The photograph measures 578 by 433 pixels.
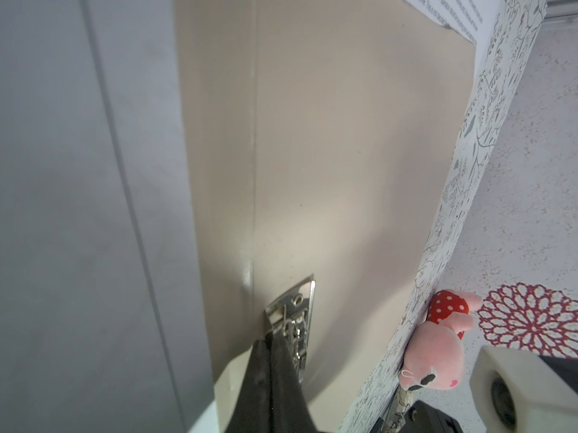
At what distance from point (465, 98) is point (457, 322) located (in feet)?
1.30

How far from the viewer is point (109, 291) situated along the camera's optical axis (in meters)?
0.05

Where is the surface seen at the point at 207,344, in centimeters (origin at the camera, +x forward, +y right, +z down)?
(7.8, -2.7, 4.0)

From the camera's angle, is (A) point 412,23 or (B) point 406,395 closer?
(A) point 412,23

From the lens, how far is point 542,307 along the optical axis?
50.7 cm

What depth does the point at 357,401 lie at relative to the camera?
0.987 feet

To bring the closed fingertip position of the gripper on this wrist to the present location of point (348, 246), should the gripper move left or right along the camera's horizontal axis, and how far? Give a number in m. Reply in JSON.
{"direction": "right", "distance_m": 0.038}

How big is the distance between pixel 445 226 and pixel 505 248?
0.27 m

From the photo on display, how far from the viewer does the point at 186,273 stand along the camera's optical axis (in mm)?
65

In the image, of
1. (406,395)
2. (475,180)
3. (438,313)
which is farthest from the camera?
(406,395)

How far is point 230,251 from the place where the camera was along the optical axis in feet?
0.24

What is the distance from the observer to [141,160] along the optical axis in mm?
48

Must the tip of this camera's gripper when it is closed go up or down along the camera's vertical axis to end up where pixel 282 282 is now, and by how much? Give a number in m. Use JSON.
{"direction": "up", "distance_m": 0.025}

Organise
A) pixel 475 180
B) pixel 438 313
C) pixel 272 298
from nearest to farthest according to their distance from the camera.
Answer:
pixel 272 298, pixel 475 180, pixel 438 313

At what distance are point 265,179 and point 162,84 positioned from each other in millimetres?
36

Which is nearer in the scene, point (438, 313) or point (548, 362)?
point (548, 362)

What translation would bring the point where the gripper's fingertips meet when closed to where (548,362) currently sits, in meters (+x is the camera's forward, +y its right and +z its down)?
(0.019, 0.119, 0.008)

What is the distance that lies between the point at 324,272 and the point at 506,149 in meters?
0.58

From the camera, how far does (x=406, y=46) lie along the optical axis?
0.351 ft

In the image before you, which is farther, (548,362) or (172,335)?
(548,362)

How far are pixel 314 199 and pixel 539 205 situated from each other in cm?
60.7

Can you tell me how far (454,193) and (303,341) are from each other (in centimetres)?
31.0

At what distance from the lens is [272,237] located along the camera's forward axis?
0.09 m

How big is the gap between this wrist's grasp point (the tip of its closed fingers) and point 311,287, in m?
0.03

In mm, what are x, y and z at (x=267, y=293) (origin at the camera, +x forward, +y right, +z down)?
(95, -9, 28)

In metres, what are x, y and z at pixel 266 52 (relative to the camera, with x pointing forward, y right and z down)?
(0.060, -0.006, -0.039)

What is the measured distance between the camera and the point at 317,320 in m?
0.13
